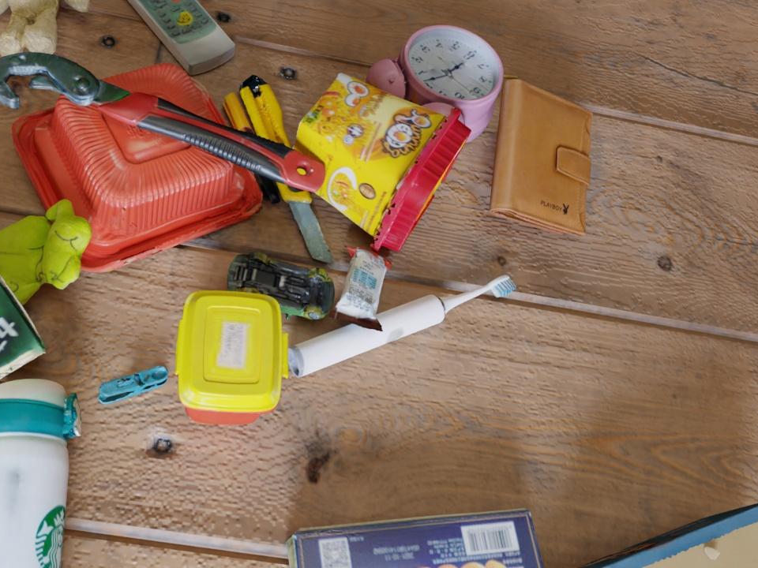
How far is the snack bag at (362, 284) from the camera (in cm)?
61.0
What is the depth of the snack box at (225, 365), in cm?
54.6
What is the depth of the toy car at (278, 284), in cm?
60.5
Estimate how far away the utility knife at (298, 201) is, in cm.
67.5
